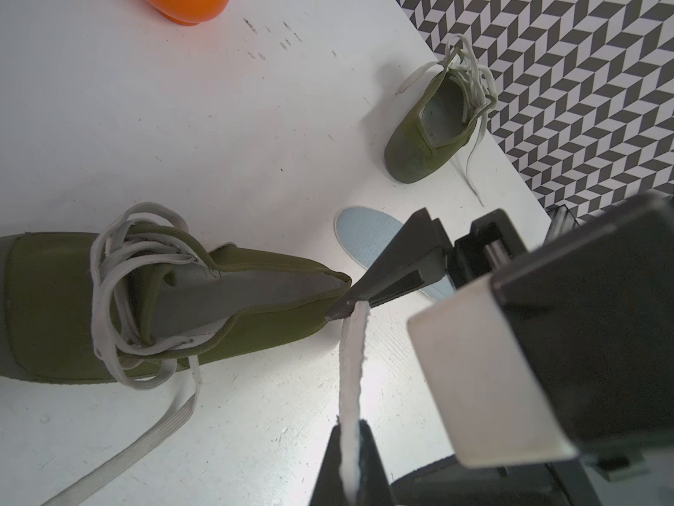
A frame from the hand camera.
[request] Work out how much farther the surface at (309, 102) lies from the camera than the surface at (124, 419) does.
[A] 42.2 centimetres
[B] 27.1 centimetres
[C] 17.4 centimetres
[reply] [C]
[request] Measure the surface at (309, 102) to the surface at (57, 19), straight line.
[A] 35.8 centimetres
[B] 25.3 centimetres
[reply] [B]
[request] From the viewpoint of this shot, is the surface at (604, 154) under 30 centimetres away?
[A] No
[B] Yes
[reply] [A]
[request] Is the surface at (362, 468) or the surface at (525, 170) the nearer one?
[A] the surface at (362, 468)
[B] the surface at (525, 170)
[reply] [A]
[request] distance the surface at (124, 419) and the surface at (362, 468)
[A] 5.2 centimetres
[B] 22.4 centimetres
[C] 46.7 centimetres
[D] 10.8 centimetres
[reply] [B]
[request] The surface at (101, 200) is how far from the camera?
[A] 9.9 centimetres
[B] 15.3 centimetres
[C] 36.6 centimetres
[D] 23.7 centimetres
[reply] [D]
[request] What's the depth to the surface at (57, 19)?
[A] 15.6 centimetres
[B] 25.8 centimetres
[reply] [B]
